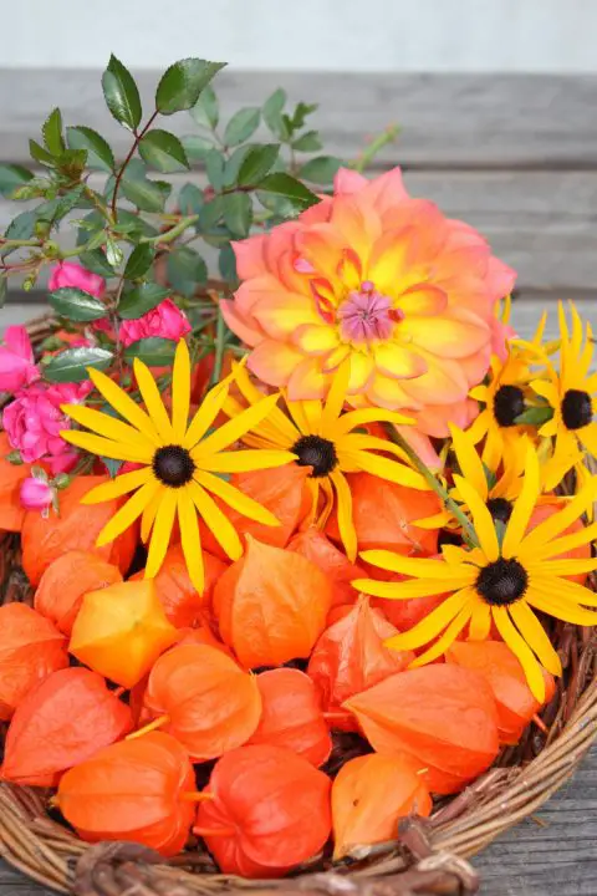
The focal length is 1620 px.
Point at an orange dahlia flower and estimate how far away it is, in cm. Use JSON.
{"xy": [372, 303], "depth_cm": 58.9}
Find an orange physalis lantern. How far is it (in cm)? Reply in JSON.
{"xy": [433, 722], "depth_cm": 56.1}
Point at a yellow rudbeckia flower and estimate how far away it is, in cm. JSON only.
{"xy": [173, 462], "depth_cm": 58.8}
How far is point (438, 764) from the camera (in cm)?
56.8
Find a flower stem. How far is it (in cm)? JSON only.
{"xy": [435, 487], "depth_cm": 59.2}
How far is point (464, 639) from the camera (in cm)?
60.6
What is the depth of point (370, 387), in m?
0.594
